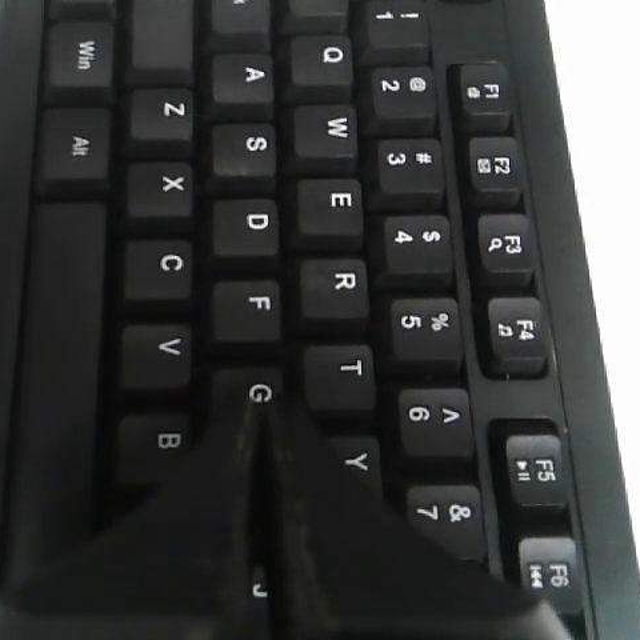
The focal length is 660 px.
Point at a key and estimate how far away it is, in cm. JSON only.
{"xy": [74, 167], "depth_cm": 14.9}
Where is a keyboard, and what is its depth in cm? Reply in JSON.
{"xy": [258, 200], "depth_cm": 14.7}
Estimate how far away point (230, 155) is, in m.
0.149
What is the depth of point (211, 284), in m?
0.142
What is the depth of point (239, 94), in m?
0.153
